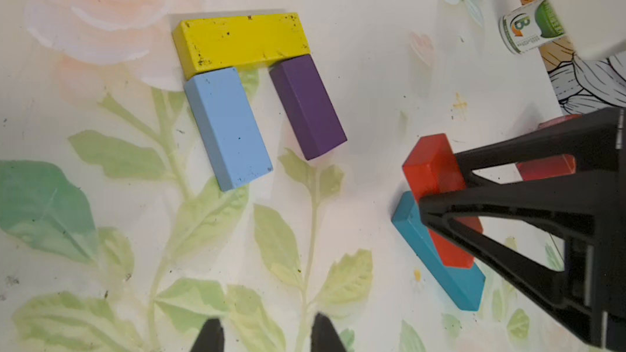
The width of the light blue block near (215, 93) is 3.1 centimetres.
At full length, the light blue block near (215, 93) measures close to 6.1 centimetres.
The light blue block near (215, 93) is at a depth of 21.7 centimetres.
